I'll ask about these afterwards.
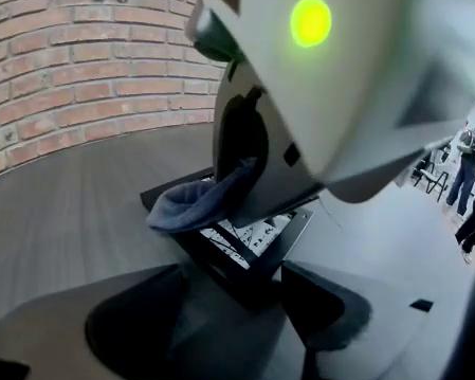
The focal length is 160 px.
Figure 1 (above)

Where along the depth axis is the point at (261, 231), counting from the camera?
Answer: Approximately 138mm.
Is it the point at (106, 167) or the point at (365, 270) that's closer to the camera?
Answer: The point at (365, 270), I think.
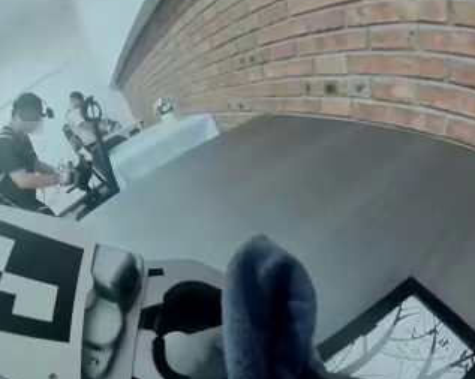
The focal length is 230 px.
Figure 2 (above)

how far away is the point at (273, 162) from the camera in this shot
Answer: That's 506mm.
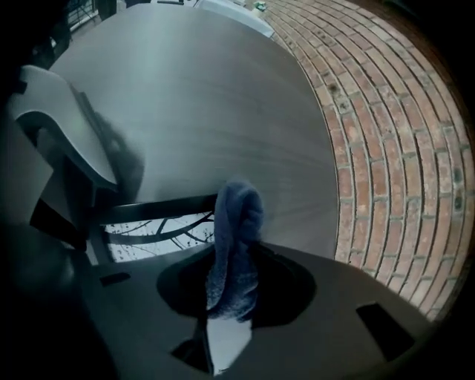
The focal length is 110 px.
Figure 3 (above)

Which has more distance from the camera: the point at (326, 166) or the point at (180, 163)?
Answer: The point at (326, 166) is farther.
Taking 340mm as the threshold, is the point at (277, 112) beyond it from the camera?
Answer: no
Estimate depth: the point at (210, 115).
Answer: The point at (210, 115) sits about 124mm away.
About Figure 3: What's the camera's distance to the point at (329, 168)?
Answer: Roughly 289mm.
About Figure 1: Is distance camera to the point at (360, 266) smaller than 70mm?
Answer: no
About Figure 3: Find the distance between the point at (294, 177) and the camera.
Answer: Approximately 191mm.
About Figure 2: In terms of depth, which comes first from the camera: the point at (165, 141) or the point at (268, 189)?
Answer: The point at (268, 189).
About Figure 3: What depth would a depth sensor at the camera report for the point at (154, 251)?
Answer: Maybe 80mm.
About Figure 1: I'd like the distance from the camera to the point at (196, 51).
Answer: It's about 469mm away.
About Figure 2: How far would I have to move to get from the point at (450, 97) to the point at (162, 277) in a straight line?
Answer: About 581mm.
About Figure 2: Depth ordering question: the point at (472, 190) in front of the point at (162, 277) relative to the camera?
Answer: no
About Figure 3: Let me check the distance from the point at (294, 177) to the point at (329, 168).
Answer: It's about 211mm.
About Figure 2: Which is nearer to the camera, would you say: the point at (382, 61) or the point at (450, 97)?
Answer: The point at (450, 97), I think.
